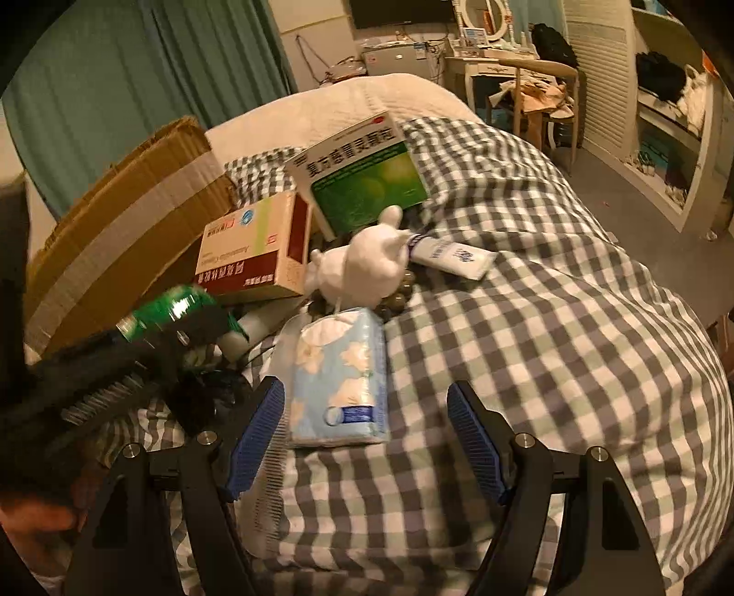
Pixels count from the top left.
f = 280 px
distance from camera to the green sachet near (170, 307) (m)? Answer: Roughly 0.125 meters
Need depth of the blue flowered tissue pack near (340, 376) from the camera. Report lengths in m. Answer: Roughly 0.141 meters
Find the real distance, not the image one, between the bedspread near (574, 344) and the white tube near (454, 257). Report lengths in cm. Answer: Roughly 9.4 centimeters
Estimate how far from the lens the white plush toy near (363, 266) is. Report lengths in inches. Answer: Roughly 6.3 inches
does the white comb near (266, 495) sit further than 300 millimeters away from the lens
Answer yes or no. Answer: No
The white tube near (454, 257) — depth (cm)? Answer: Roughly 17.6 centimeters
